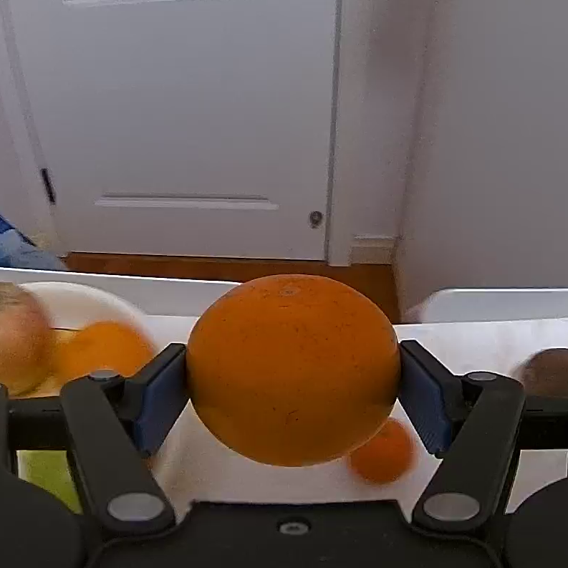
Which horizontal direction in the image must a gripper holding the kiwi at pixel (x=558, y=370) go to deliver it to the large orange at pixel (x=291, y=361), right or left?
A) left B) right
A) left
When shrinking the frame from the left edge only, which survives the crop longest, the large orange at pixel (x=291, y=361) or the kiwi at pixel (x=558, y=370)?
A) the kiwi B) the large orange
A) the kiwi
